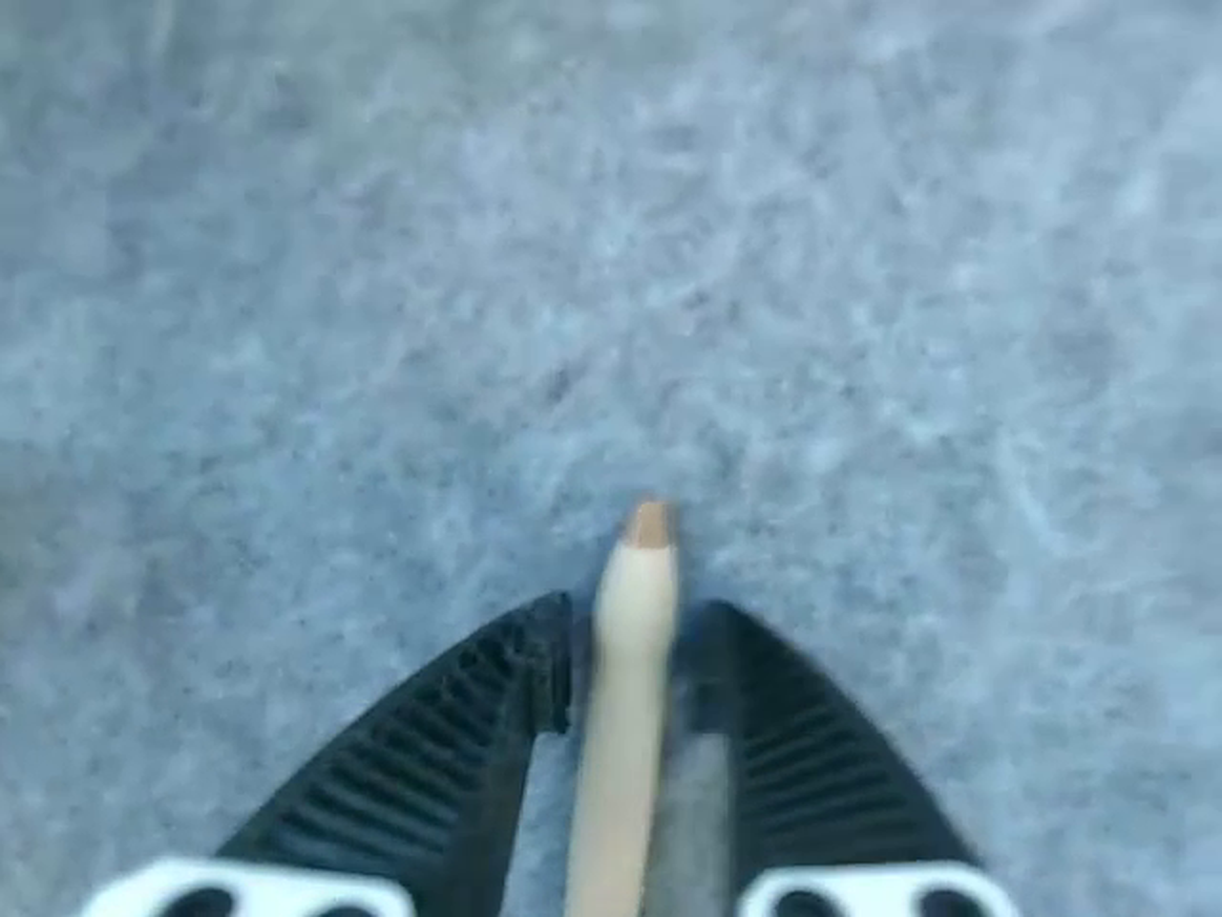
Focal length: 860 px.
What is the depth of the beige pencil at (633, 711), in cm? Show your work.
Physical size ≈ 1.0 cm
Edge pixels: (588, 707), (664, 714)
Size in the image = √((664 - 588)² + (714 - 707)²) = 76 px
Depth = focal length · physical size / size in the image = 860 · 1.0 / 76 = 11.3 cm
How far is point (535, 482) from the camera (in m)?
0.12
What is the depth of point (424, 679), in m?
0.10
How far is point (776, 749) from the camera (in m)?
0.09
